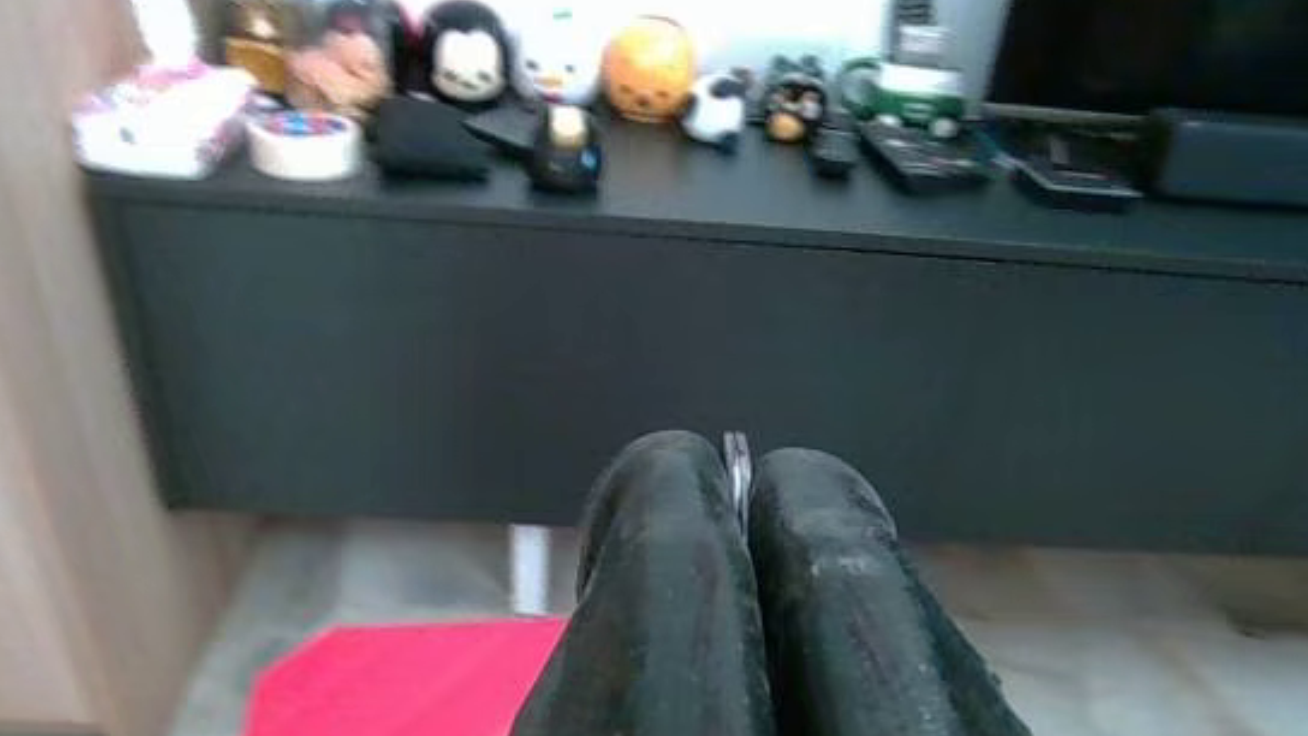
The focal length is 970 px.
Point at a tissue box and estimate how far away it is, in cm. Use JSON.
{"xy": [164, 123], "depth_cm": 75.2}
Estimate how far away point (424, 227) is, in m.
0.81
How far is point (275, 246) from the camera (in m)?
0.81
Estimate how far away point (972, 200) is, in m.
0.90
